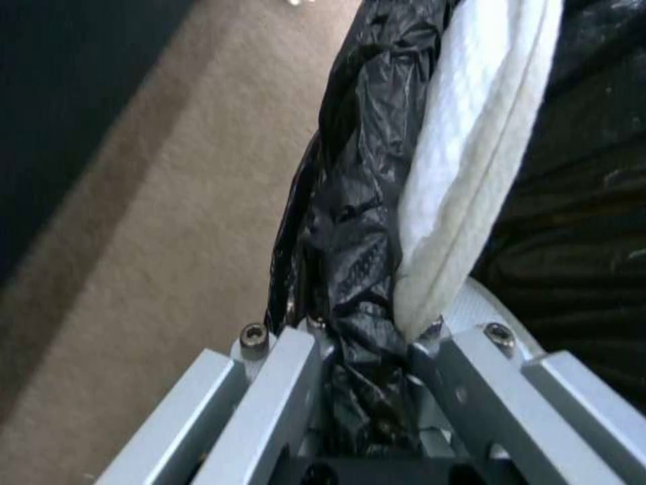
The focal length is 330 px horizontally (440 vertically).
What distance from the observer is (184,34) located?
597 mm

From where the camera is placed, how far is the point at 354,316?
0.095 meters

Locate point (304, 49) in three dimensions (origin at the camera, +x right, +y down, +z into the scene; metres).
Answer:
(-0.043, -0.317, 0.731)

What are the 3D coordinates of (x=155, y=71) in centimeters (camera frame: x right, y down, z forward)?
(-28.1, -21.1, 54.6)

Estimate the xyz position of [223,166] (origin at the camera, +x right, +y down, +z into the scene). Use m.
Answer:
(-0.167, -0.092, 0.547)

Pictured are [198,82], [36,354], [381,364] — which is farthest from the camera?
[198,82]

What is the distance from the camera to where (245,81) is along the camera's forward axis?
62.7 centimetres

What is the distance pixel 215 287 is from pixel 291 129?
28.2 centimetres

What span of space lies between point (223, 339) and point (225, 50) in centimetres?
41.6

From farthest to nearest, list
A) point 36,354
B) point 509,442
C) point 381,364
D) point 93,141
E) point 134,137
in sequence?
point 134,137 > point 93,141 > point 36,354 > point 381,364 > point 509,442

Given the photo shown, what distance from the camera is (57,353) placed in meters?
0.374

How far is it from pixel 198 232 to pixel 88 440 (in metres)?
0.231

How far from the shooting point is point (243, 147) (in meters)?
0.578

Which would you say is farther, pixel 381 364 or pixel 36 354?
pixel 36 354

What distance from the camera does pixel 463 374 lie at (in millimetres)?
81

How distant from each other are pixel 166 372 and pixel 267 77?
447mm

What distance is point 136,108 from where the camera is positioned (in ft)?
1.675

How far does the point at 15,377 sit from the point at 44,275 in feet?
0.291

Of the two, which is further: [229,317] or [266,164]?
[266,164]

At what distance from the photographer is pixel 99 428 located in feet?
1.211

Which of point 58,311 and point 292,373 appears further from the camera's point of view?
point 58,311

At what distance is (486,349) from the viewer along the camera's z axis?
0.081m

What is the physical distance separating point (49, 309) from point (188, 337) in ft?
0.512
